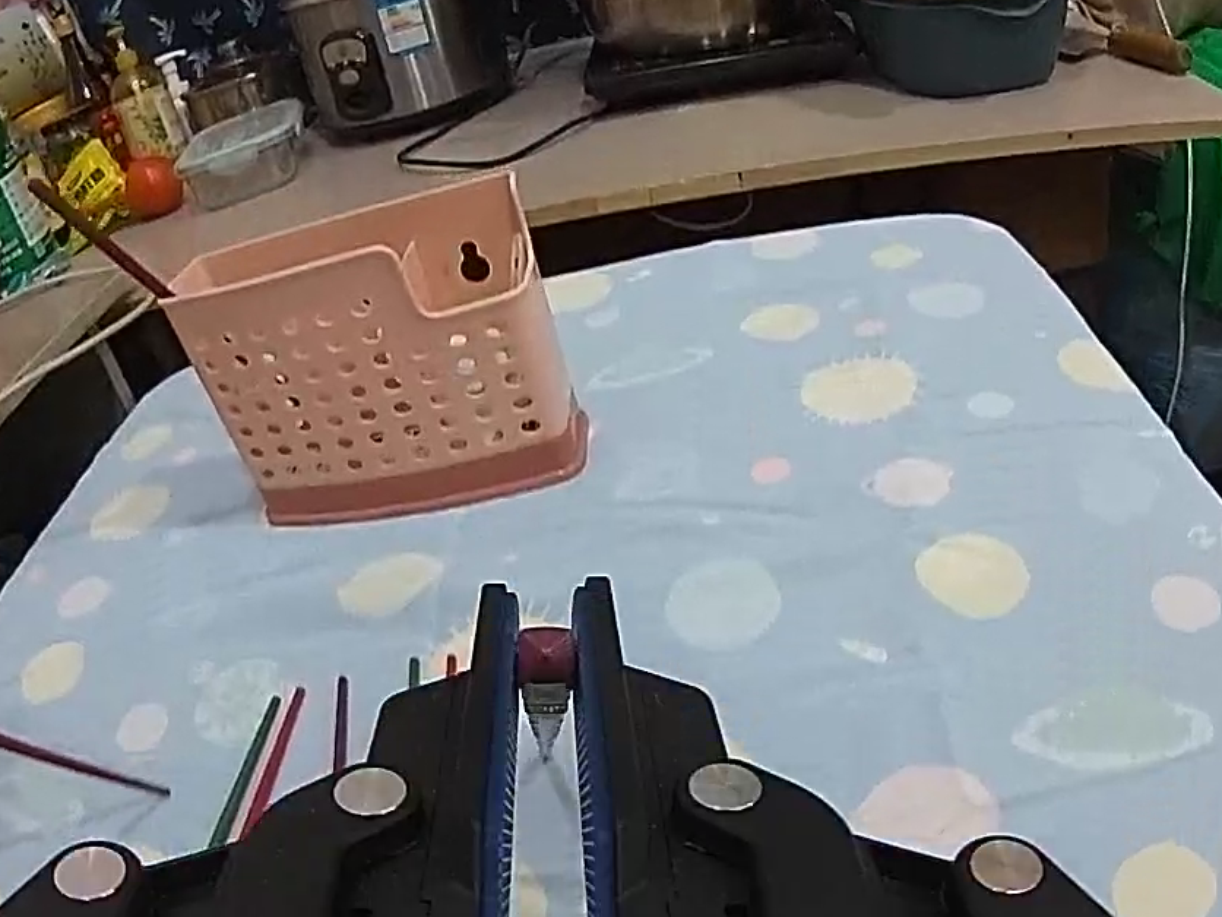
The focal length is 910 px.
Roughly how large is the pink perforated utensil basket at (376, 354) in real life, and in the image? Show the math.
True span ≈ 15.9 cm
Opposite edges: (334, 218), (418, 511)
Span in pixels = √((418 - 334)² + (511 - 218)²) = 305 px
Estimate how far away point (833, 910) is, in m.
0.06
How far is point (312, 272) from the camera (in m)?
0.40
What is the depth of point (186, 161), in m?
0.94
